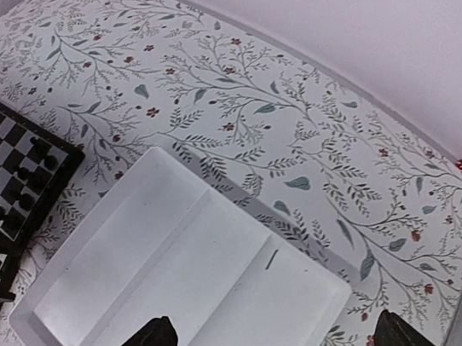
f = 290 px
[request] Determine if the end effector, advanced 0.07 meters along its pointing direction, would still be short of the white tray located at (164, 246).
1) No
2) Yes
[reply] 2)
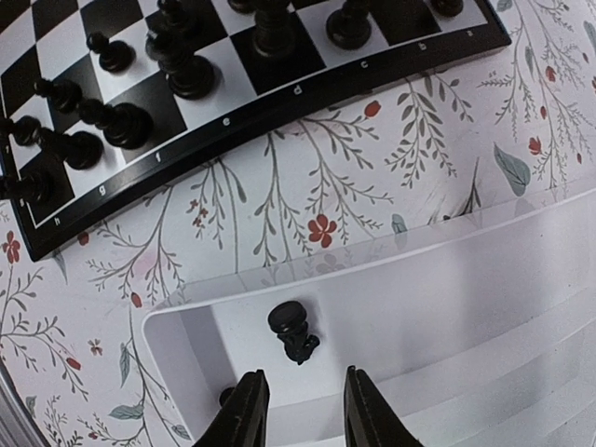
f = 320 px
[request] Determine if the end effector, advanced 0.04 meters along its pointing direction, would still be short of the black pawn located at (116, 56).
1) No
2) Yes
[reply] 2)
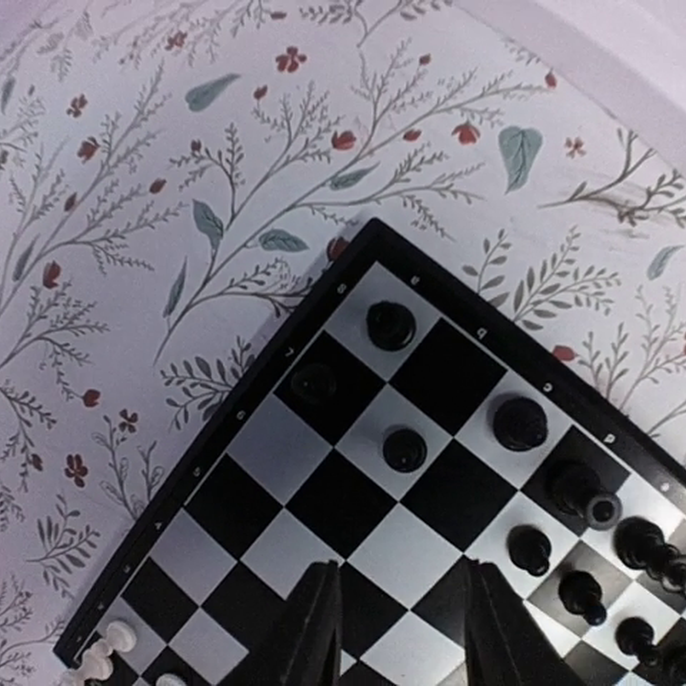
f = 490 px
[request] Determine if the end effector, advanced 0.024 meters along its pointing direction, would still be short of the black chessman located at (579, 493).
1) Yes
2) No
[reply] 1)
